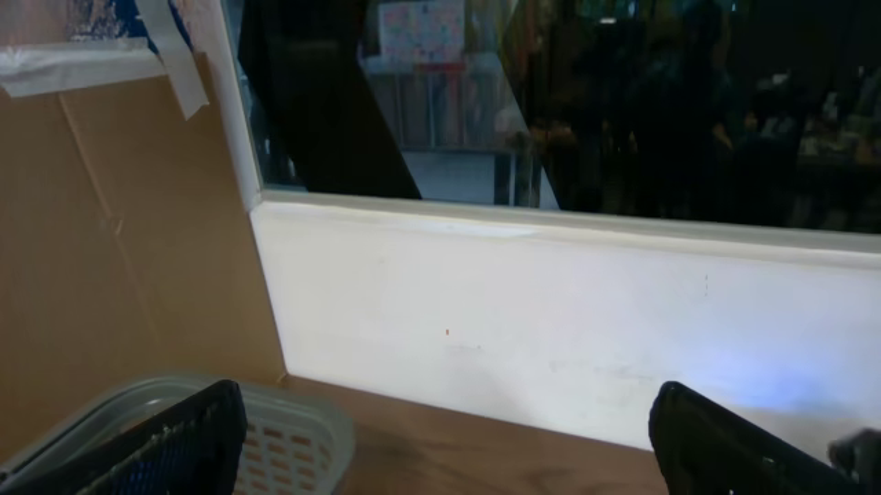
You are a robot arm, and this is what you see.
Q: I need to point straight at the grey plastic basket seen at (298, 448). How much left/right, how much up/down? A rough figure will do.
A: 15 cm left, then 33 cm down
Q: How far forward must the end effector still travel before its fingertips draw even with the grey plastic basket? A rough figure will do.
A: 26 cm
